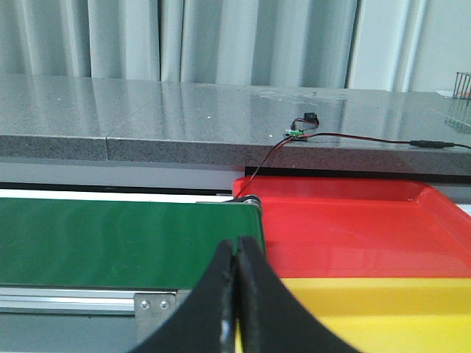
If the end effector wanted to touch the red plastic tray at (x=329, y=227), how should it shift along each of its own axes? Right: 13.2 cm, down: 19.2 cm and forward: 36.2 cm
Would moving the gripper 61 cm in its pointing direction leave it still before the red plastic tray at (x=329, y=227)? No
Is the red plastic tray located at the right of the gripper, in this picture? Yes
